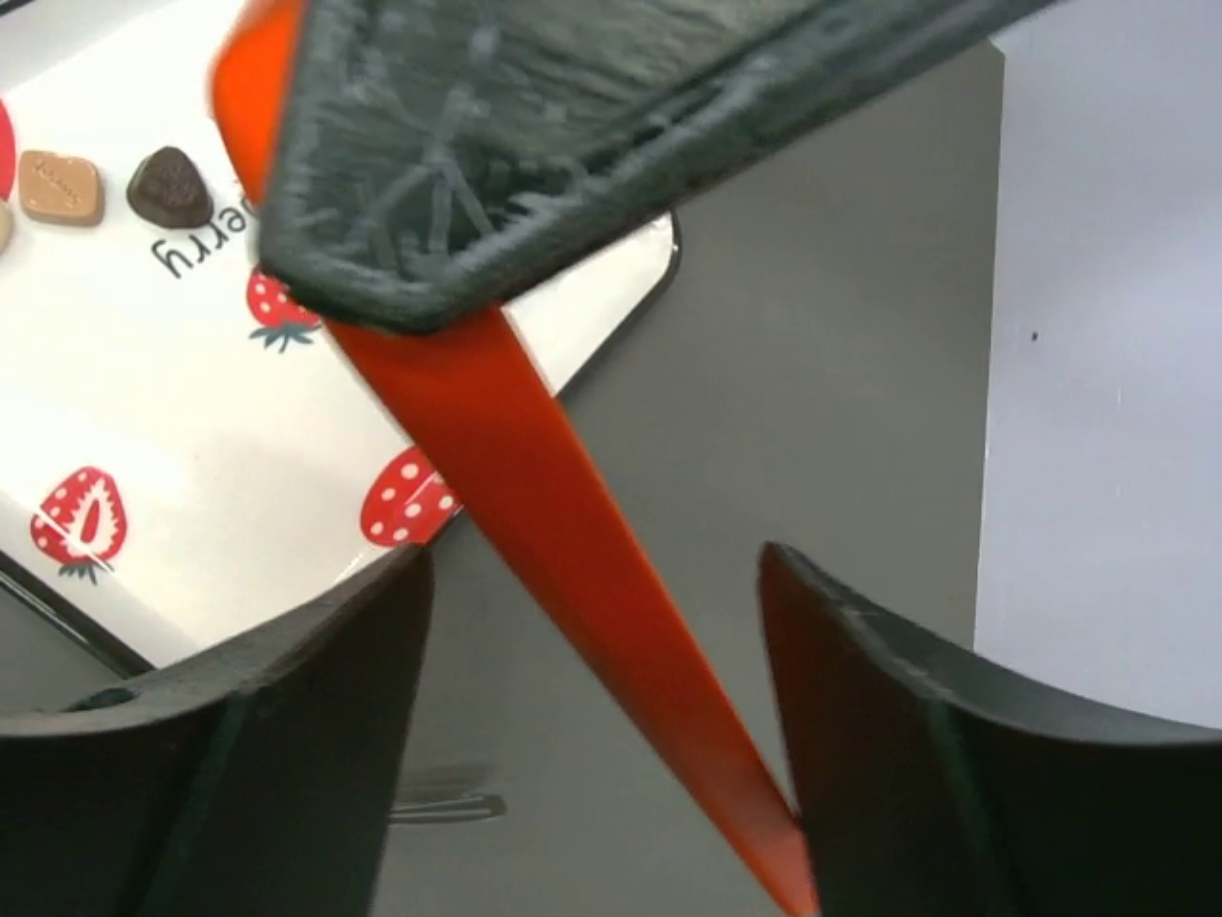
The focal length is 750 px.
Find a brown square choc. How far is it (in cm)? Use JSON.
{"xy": [62, 186], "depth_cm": 28.5}
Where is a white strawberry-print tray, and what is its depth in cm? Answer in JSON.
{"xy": [201, 467], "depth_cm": 30.7}
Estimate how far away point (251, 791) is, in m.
0.078
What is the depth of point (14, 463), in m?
0.274
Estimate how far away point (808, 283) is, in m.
0.508
